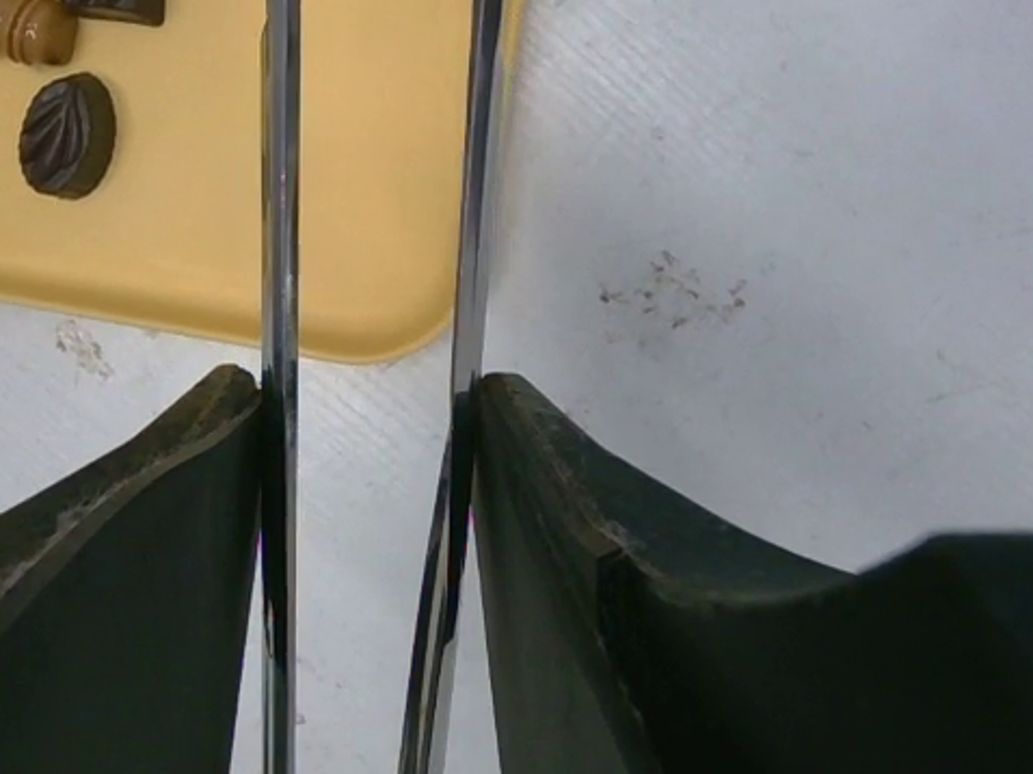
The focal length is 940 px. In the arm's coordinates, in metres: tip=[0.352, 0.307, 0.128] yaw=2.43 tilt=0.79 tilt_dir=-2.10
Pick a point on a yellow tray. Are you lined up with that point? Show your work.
Yellow tray: pixel (139, 254)
Spot straight below the gripper: (444, 298)
Gap right in the image ≈ -0.089 m
Gap up in the image ≈ 0.010 m
Image right, in the arm's axes = (cos(yaw), sin(yaw)) = (cos(2.43), sin(2.43)) = (-0.757, 0.653)
Image up, in the arm's axes = (-sin(yaw), cos(yaw)) = (-0.653, -0.757)
Move = gap right × image right + gap up × image up = -0.089 × (-0.757, 0.653) + 0.010 × (-0.653, -0.757) = (0.061, -0.066) m
Target = tip + move = (0.352, 0.307) + (0.061, -0.066) = (0.413, 0.241) m
Length of the move = √(0.061² + (-0.066)²) = 0.090 m
Lined up (within 0.02 m)? 0.090 ≥ 0.02, so no
